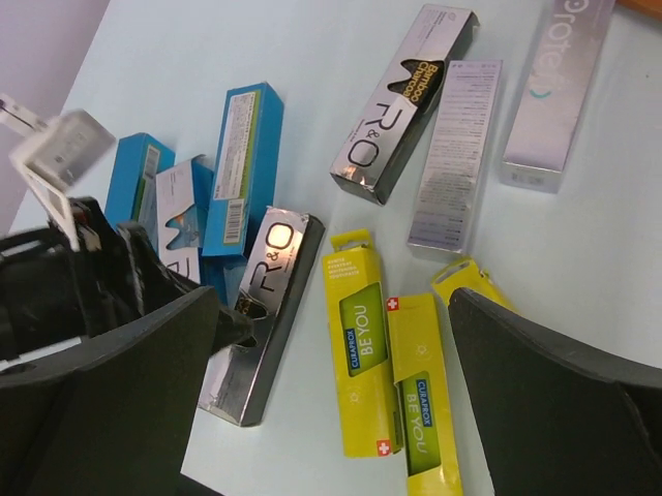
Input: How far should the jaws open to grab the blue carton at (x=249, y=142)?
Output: 0.058 m
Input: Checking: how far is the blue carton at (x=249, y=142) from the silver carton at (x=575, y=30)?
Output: 0.292 m
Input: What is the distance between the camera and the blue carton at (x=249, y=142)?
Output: 0.398 m
